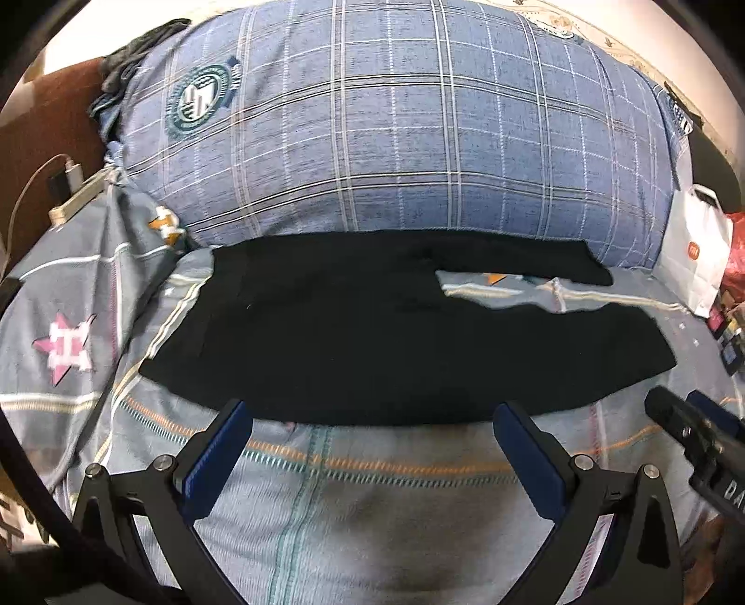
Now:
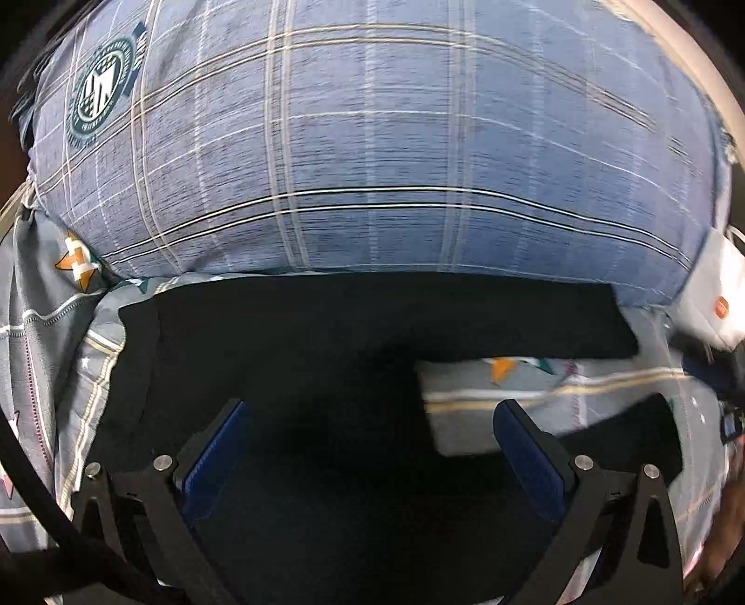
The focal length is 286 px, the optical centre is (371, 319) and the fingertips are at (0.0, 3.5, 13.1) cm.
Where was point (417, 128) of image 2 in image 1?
[424, 136]
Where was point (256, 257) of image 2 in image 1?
[321, 222]
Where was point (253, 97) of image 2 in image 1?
[324, 118]
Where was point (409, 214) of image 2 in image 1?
[424, 189]
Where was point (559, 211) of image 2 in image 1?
[527, 183]
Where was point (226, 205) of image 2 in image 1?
[303, 184]
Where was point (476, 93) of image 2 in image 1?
[458, 113]
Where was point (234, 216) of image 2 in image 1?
[309, 191]
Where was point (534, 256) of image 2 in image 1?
[516, 217]
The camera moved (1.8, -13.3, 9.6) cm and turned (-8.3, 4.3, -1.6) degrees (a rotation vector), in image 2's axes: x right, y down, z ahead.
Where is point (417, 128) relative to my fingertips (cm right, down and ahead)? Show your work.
Same point in image 1: (424, 136)
Lens distortion: too large to triangulate
Depth by eye ≈ 19.0 cm
Right of the camera ≈ 3.7 cm
Down from the camera ≈ -15.3 cm
From the fingertips = (right, down, depth) - fingertips = (3.7, -15.3, 19.0) - (0.0, 3.5, 13.1) = (3.7, -18.8, 5.9) cm
Between the fingers? no
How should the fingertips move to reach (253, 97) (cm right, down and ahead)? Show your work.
Same point in image 1: (324, 118)
Lens distortion: too large to triangulate
Depth by eye ≈ 16.3 cm
Right of the camera ≈ -9.4 cm
Down from the camera ≈ -17.7 cm
From the fingertips = (right, down, depth) - fingertips = (-9.4, -17.7, 16.3) - (0.0, 3.5, 13.1) = (-9.4, -21.2, 3.2) cm
Between the fingers? no
